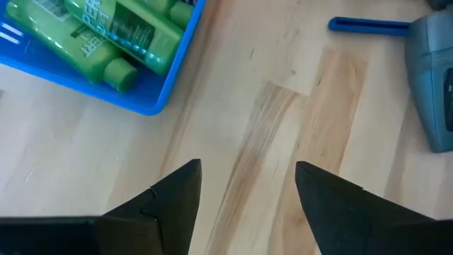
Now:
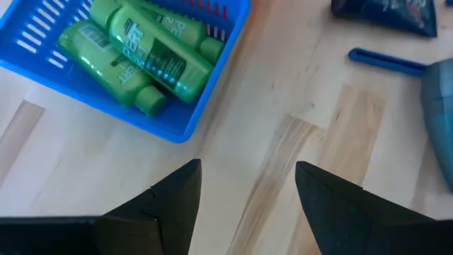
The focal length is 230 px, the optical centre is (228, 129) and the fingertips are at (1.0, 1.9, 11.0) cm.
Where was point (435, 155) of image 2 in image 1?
[417, 112]
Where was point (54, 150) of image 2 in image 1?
[21, 134]
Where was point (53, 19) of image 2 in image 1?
out of view
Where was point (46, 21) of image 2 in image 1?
out of view
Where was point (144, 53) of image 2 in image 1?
[107, 20]
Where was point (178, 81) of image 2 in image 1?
[147, 50]
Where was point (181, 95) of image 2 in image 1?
[153, 66]
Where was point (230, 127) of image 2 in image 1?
[209, 98]
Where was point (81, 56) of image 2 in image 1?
[34, 27]
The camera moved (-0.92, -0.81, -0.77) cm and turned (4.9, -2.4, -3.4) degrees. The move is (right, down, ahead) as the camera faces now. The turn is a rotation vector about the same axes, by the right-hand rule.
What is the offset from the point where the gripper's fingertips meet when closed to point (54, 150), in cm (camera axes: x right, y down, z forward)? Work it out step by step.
Match in image 1: (21, 134)
Lens distortion: small
With the camera's turn undone = (21, 134) rotated by (-4.9, 2.4, 3.4) degrees = (37, 142)
Disparity in x = 37 - 54 = -17 px
Pixels from centre = 37 - 228 = -191 px
Depth = (focal length * move right - pixels from centre * move ahead) / disparity = (230 * (-0.92) - (-191) * (-0.77)) / (-17) = (-211.6 - 147.07) / (-17) = -358.67 / (-17) = 21.1 cm
Right of the camera ≈ -16.2 cm
Down from the camera ≈ 1.9 cm
Offset = (right, down, depth) - fingertips = (-16.2, 1.9, 21.1) - (1.0, 1.9, 11.0) = (-17.2, 0.0, 10.1) cm
If I closed now, would that point be between the fingertips? no
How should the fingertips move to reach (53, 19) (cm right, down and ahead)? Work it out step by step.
Match in image 1: out of view, so can't triangulate
Depth ≈ 18.5 cm
Right of the camera ≈ -14.3 cm
Down from the camera ≈ -9.0 cm
Offset = (right, down, depth) - fingertips = (-14.3, -9.0, 18.5) - (1.0, 1.9, 11.0) = (-15.3, -10.9, 7.5) cm
If I closed now, would that point be between the fingertips? no
